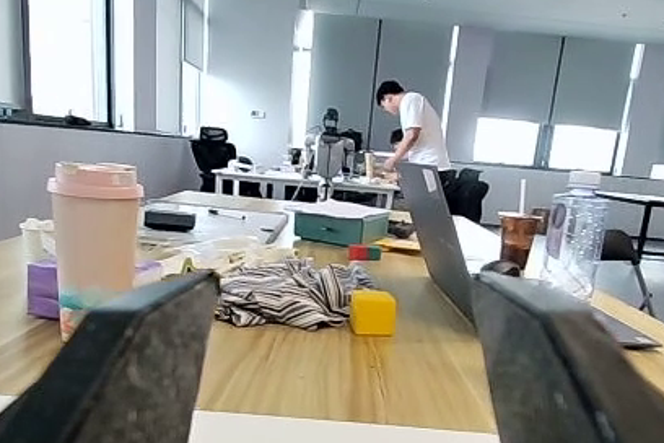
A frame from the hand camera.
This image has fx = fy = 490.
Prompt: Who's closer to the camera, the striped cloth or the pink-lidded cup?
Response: the pink-lidded cup

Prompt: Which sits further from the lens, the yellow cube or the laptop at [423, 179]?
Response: the laptop

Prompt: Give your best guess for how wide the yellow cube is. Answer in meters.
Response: 0.051 m

